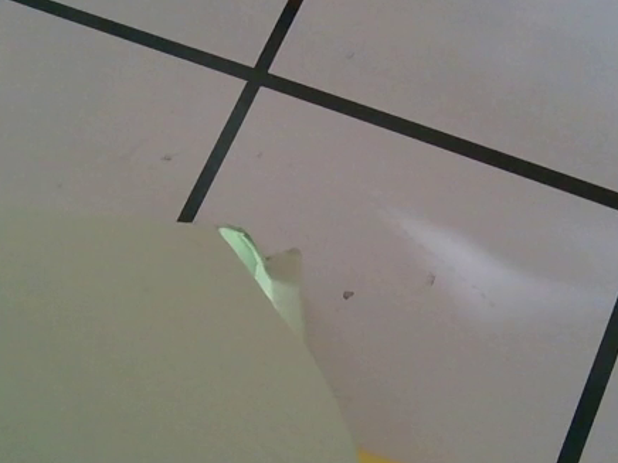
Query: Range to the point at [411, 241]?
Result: 5 inches
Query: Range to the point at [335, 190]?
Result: 5 inches
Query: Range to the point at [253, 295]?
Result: 5 inches
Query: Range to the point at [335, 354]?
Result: 5 inches
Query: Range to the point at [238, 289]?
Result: 5 inches
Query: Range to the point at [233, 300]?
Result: 5 inches
